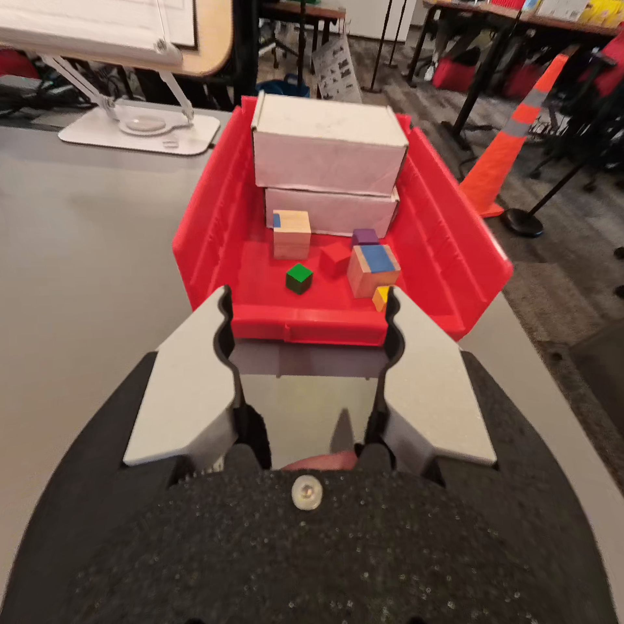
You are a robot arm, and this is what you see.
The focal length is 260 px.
- the red bin seen at <304, 329> z distance from camera: 20 cm
- farther from viewpoint the purple cube seen at <364, 236> vs the green cube seen at <299, 277>: The purple cube
- the red cube seen at <334, 258> distance from viewpoint: 27 cm
- the big wooden cube seen at <291, 233> depth (from camera): 27 cm
- sensor-to-point <237, 89> distance: 165 cm
